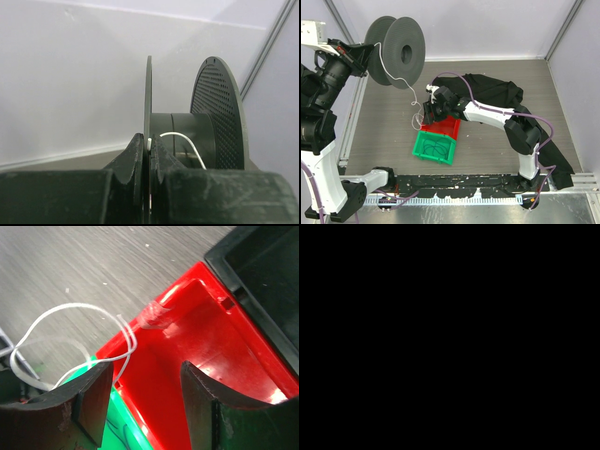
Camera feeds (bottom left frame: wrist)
* **the black bin at pixel [290, 287] axial distance ahead of gripper (cm):** 6
* **lateral correction for the black bin at pixel [290, 287]:** right
